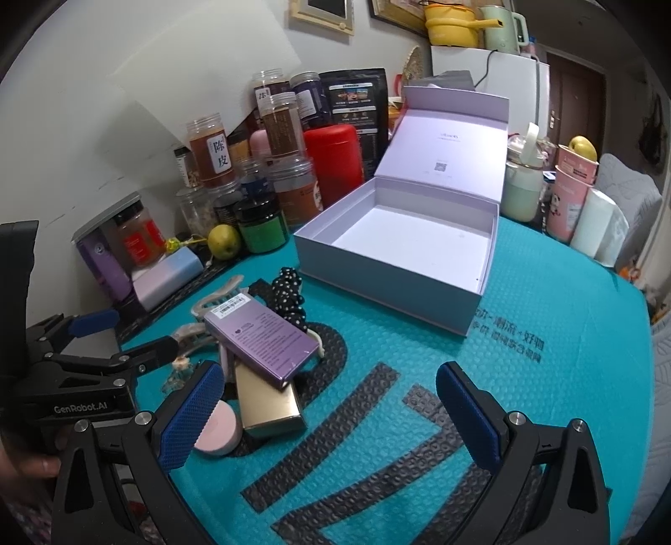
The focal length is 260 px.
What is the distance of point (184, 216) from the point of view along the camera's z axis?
1.340 feet

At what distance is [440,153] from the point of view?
0.382m

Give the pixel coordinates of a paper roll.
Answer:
[596, 227]

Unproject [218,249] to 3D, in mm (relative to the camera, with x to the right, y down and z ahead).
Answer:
(-171, -57, 366)

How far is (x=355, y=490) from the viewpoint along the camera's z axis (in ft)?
0.483

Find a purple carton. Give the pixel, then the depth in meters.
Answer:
[262, 336], 0.199 meters

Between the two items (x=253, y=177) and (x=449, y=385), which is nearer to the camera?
(x=449, y=385)

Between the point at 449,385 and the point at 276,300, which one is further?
the point at 276,300

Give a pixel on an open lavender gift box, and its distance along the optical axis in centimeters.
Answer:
(403, 247), 35.3 centimeters

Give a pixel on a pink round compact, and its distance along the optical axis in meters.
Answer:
(218, 428), 0.174 meters

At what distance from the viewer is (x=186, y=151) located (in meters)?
0.349

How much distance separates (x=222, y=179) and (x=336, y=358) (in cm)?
31.9

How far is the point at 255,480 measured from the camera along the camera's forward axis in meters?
0.157

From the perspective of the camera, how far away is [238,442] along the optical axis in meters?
0.178

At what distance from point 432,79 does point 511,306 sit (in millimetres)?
640

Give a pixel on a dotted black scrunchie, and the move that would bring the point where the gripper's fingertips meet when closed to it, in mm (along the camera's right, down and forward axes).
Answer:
(287,287), offset (-44, -35, 129)

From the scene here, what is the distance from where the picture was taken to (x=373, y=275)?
0.870ft

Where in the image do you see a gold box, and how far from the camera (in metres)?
(269,403), 0.174 metres

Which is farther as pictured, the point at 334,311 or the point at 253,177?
the point at 253,177

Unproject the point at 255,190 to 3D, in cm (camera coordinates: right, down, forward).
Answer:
(-12.8, -16.5, 40.8)

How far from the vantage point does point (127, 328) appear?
0.305m

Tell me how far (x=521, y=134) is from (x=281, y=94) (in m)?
0.951

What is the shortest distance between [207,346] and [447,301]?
0.837 feet
